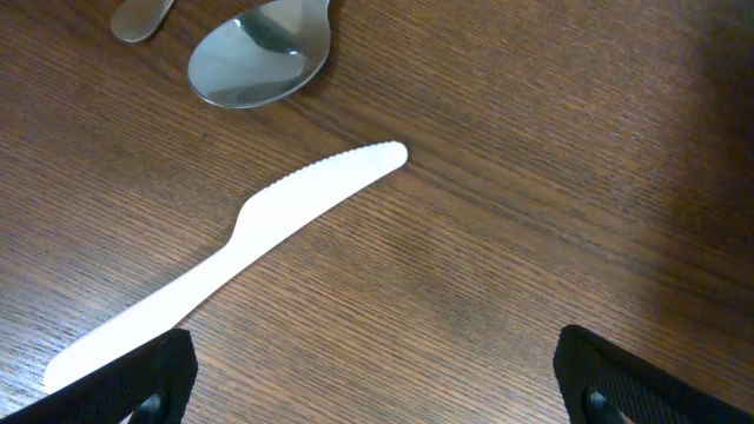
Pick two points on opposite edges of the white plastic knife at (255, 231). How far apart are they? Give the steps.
True span ~ 17.1 cm
Opposite edges: (44, 380), (379, 144)
Apparent span = sqrt((379 - 44)**2 + (380 - 144)**2) = 410 px
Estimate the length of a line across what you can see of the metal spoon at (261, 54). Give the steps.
True span ~ 5.9 cm
Opposite edges: (189, 81), (329, 31)
Apparent span = sqrt((329 - 189)**2 + (81 - 31)**2) = 149 px
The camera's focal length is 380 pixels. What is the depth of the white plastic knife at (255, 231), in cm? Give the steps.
Distance from the camera = focal length * true span / apparent span = 380 * 17.1 / 410 = 15.8 cm
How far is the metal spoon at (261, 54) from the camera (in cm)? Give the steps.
Distance from the camera = focal length * true span / apparent span = 380 * 5.9 / 149 = 15.0 cm
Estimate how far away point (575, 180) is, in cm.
16.2
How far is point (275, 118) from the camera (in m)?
0.165
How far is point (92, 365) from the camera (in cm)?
15.8
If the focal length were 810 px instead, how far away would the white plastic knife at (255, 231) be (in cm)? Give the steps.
Distance from the camera = focal length * true span / apparent span = 810 * 17.1 / 410 = 33.8 cm
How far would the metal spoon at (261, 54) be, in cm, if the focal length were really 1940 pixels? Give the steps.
Distance from the camera = focal length * true span / apparent span = 1940 * 5.9 / 149 = 76.8 cm
